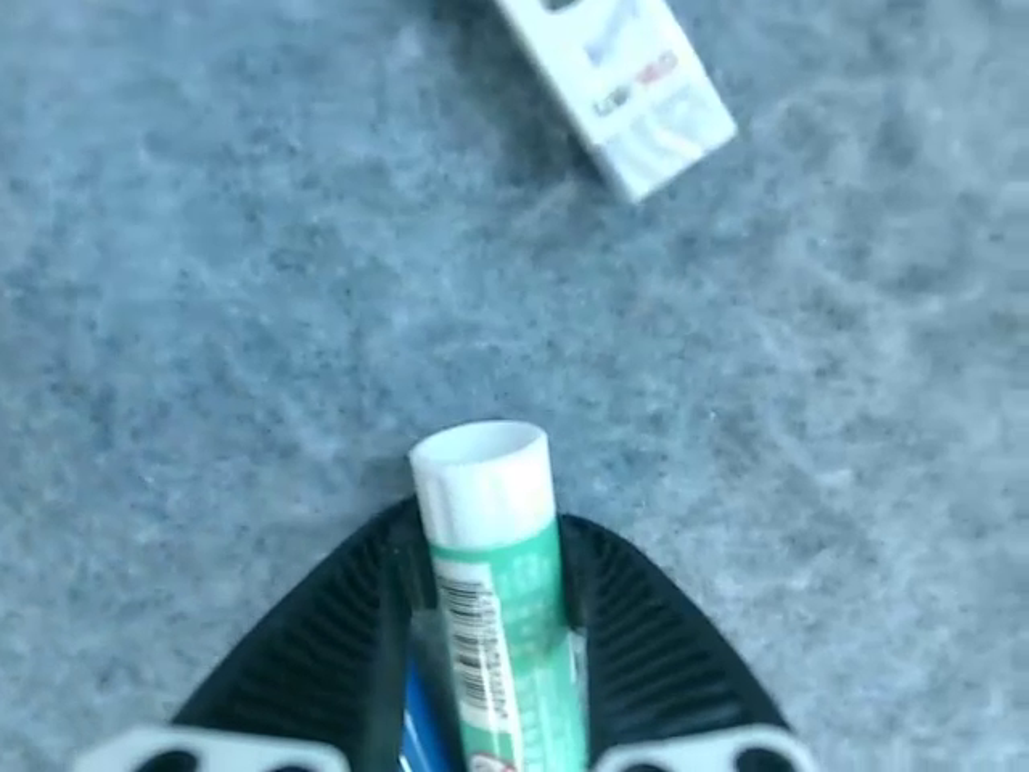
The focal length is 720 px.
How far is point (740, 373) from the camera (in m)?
0.111
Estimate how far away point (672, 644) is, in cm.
9.0
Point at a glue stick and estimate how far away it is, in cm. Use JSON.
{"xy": [491, 597], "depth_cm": 10.4}
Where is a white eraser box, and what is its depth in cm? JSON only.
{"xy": [619, 73], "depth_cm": 8.5}
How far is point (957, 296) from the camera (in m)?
0.109
